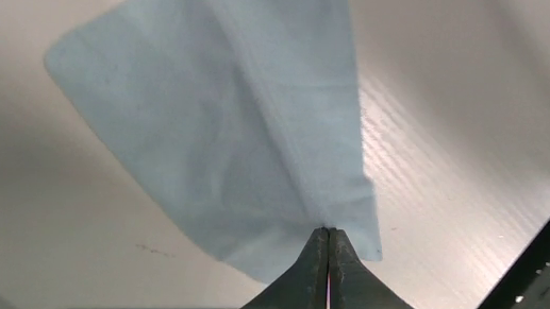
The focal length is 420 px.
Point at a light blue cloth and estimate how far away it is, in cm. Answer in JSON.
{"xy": [216, 81], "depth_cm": 17.0}
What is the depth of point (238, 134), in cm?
17.6
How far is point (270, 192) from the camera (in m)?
0.184
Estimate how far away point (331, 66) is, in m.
0.185
